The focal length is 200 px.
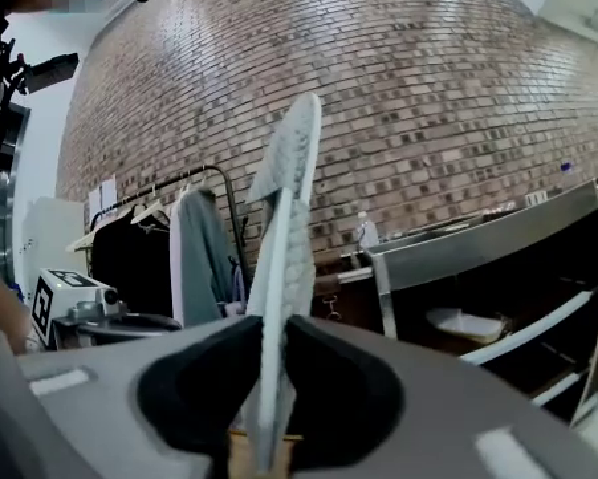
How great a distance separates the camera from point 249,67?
0.91 m

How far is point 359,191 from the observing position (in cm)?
85.4

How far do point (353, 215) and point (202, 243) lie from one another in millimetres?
620

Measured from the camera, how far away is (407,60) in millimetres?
783

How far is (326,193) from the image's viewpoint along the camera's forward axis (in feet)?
2.87

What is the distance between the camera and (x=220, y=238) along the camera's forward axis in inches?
29.54

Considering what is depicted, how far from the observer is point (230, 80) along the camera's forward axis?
933mm

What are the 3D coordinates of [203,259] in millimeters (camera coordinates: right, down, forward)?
(-269, 61, 529)

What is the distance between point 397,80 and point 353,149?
1.568 feet

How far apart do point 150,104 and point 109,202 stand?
32.03 inches

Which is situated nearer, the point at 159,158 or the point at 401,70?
the point at 401,70

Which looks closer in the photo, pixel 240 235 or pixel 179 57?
pixel 240 235

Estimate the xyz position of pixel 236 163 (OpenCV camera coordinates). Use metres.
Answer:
(-0.314, -0.384, 0.936)

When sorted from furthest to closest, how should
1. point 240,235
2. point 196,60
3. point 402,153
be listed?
1. point 196,60
2. point 402,153
3. point 240,235

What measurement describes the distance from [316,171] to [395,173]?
359 mm

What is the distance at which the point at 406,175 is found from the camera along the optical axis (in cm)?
82.2

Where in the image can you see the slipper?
(287, 211)

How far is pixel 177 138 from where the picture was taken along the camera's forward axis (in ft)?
3.26
